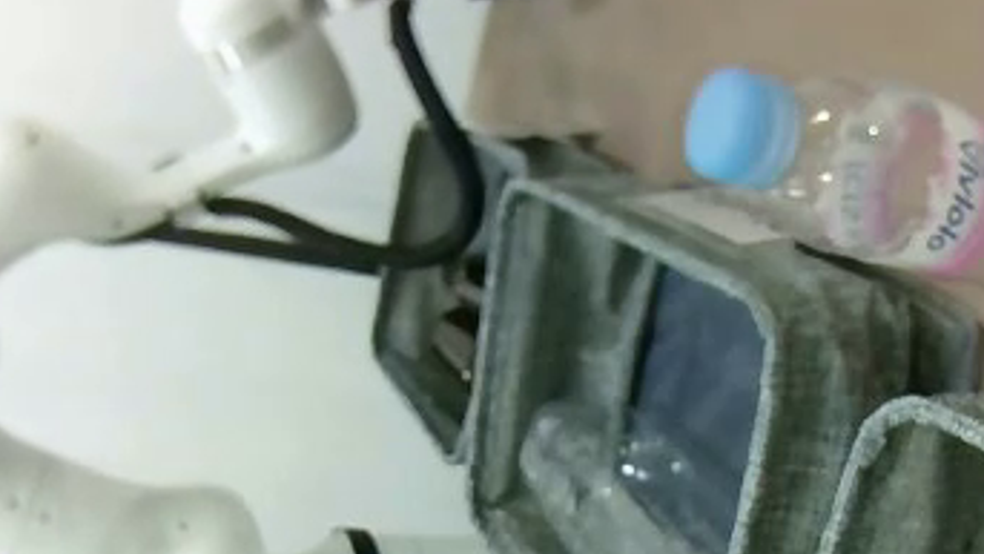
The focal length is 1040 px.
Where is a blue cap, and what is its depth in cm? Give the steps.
Pixel: (747, 113)
Opposite edges: (732, 184), (754, 72)
Span in pixels = sqrt((754 - 732)**2 + (184 - 72)**2) = 114 px
Actual span ~ 3.2 cm
Distance from the camera = focal length * actual span / span in pixels = 1040 * 3.2 / 114 = 29.2 cm
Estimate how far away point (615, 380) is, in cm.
65.9
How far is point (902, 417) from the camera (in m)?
0.319
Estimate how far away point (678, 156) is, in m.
0.643
